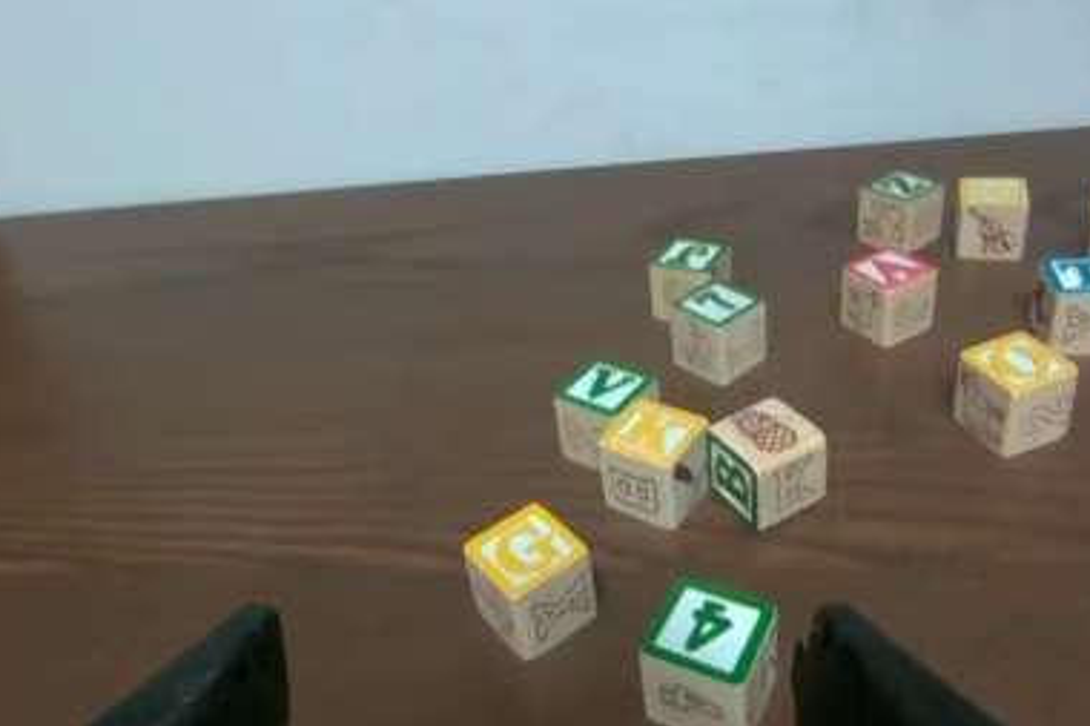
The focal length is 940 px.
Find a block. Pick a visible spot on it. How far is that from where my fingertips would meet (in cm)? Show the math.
Where the fingertips would meet: at (525, 658), depth: about 9.5 cm
Block: at (709, 647), depth: about 25.3 cm
Ahead = object depth - fingertip depth = 25.3 - 9.5 = 15.8 cm
Right of the fingertips: about 4.9 cm
Down from the fingertips: about 5.3 cm
Straight-line distance = sqrt(ahead^2 + right^2 + down^2) = sqrt(15.8^2 + 4.9^2 + 5.3^2) = 17.4 cm
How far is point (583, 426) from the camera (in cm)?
35.6
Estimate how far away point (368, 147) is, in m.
0.634
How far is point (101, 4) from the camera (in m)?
0.602
